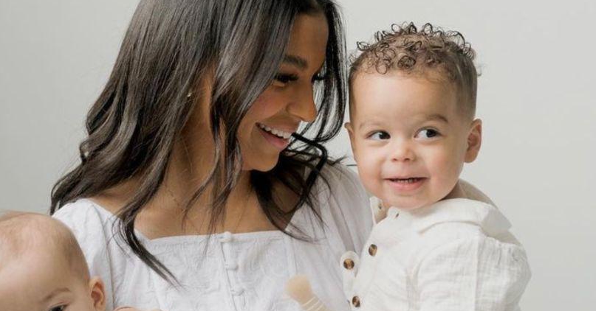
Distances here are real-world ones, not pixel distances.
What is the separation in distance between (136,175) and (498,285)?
80 centimetres

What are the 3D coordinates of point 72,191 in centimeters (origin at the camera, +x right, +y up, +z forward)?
(-46, -7, 265)

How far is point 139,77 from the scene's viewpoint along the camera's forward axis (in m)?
2.59

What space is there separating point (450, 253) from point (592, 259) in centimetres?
189

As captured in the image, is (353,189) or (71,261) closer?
(71,261)

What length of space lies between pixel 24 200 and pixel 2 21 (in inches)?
20.6

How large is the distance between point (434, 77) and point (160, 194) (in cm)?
66

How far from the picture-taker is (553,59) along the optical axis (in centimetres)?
389

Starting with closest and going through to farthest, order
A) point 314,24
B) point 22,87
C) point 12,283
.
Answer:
point 12,283 < point 314,24 < point 22,87

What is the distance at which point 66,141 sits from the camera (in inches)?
151

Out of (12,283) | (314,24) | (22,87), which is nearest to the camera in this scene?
(12,283)

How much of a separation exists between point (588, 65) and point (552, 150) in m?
0.27

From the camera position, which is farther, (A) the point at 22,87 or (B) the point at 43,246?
(A) the point at 22,87

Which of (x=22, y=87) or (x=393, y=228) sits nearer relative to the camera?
(x=393, y=228)

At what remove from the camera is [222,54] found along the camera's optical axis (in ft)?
8.24

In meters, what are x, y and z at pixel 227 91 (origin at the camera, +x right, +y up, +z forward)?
(-0.13, 0.12, 2.48)

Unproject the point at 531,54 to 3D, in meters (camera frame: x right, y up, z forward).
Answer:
(0.68, 0.30, 3.90)

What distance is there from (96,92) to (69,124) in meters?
0.12

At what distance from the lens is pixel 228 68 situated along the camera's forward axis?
8.16 feet

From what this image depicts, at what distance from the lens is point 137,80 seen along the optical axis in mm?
2590

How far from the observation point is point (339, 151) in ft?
13.6

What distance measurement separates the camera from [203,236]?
257 centimetres

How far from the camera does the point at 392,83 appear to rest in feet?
7.30
